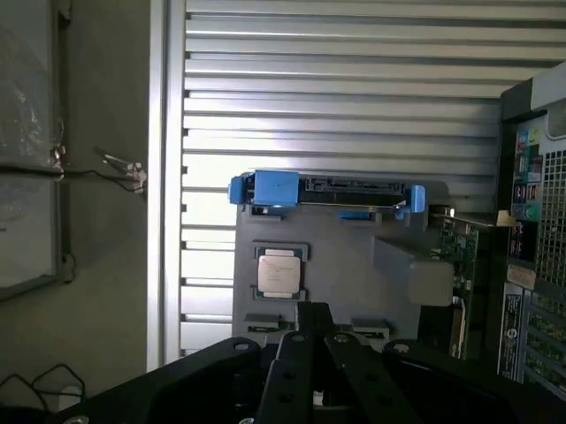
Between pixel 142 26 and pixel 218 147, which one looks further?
pixel 142 26

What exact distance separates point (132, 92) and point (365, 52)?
40.13 inches

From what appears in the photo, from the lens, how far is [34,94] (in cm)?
104.0

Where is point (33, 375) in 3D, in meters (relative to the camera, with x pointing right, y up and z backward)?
(-0.898, -0.577, -1.241)

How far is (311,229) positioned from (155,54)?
0.801ft

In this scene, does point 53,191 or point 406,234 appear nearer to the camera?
point 406,234

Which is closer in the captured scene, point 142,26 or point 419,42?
point 419,42

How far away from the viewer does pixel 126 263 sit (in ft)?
3.933

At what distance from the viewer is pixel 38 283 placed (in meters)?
1.067

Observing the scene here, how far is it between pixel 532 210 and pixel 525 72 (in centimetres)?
15.0

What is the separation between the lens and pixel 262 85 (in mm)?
362

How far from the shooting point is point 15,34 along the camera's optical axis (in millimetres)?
1040

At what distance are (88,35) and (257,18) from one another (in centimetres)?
109.0

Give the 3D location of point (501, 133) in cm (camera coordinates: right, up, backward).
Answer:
(21.8, 8.2, -34.1)

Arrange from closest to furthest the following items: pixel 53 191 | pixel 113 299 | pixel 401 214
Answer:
pixel 401 214
pixel 53 191
pixel 113 299

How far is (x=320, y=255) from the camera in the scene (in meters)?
0.362

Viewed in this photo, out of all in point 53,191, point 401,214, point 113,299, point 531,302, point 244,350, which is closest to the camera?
point 244,350

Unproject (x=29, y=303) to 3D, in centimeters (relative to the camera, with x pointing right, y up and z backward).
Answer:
(-89.8, -31.1, -122.3)

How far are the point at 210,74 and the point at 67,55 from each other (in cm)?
110.1

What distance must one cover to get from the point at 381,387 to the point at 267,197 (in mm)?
139

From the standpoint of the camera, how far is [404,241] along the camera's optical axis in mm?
356

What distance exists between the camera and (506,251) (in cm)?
34.7

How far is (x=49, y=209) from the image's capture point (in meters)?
1.086
